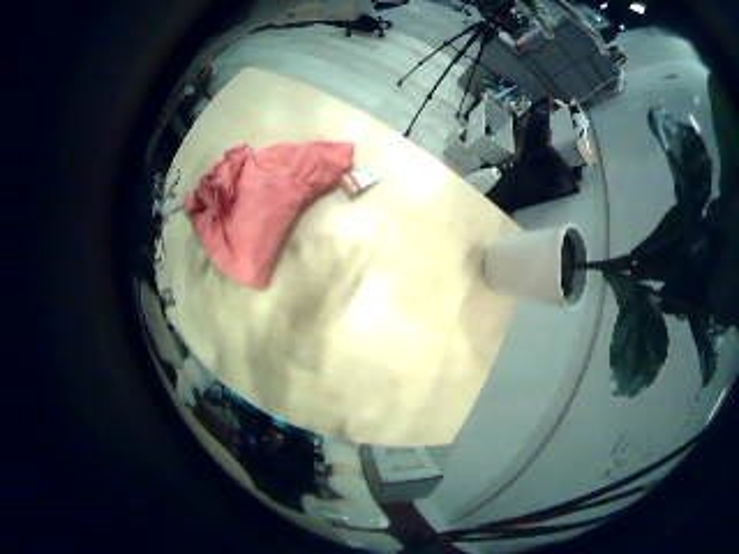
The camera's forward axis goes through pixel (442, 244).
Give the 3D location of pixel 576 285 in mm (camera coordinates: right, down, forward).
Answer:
(317, 98, 343)

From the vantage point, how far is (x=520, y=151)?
1.061 metres

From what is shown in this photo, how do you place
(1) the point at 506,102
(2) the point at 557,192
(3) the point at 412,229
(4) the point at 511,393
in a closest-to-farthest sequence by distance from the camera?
(3) the point at 412,229 → (4) the point at 511,393 → (2) the point at 557,192 → (1) the point at 506,102

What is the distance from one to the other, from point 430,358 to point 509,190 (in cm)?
131.0

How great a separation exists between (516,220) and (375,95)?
1.608m

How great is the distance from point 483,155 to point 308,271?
4.135 ft

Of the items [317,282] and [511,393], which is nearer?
[317,282]

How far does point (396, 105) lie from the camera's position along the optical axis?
1183 mm

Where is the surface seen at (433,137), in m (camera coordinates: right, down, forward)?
(-0.085, -0.892, 1.305)

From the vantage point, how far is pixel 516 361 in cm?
78.7

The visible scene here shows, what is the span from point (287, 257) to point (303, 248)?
1.48 inches

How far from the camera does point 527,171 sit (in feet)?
3.555

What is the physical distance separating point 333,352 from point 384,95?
173.5 centimetres

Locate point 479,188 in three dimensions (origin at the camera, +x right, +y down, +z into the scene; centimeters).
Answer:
(24.7, -38.4, 114.3)

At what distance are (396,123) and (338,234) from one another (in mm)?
1297

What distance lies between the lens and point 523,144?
1090mm

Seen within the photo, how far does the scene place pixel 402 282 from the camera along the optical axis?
1.158 ft

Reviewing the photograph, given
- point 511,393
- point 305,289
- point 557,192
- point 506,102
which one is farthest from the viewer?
point 506,102

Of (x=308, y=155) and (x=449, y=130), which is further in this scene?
(x=449, y=130)

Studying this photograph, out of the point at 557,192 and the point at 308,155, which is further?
the point at 557,192

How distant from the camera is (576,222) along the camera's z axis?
2.959ft

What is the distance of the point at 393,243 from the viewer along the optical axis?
35.1 cm

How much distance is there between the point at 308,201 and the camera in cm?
26.7
